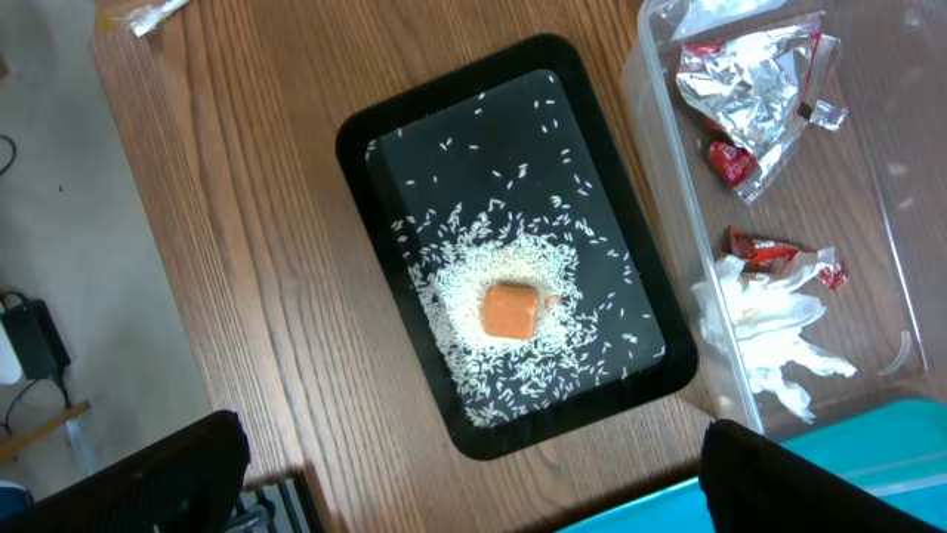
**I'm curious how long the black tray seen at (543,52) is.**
11.4 inches

